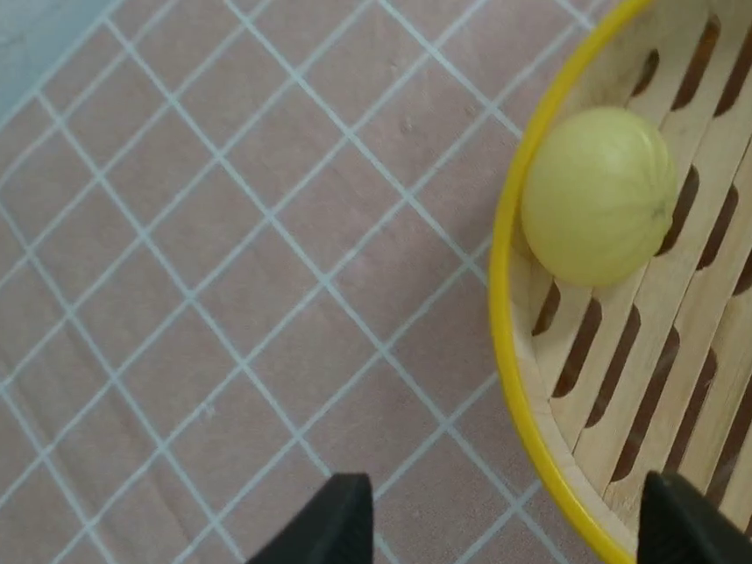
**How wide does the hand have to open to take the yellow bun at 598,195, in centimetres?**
4.8 centimetres

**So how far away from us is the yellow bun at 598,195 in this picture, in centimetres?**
22.9 centimetres

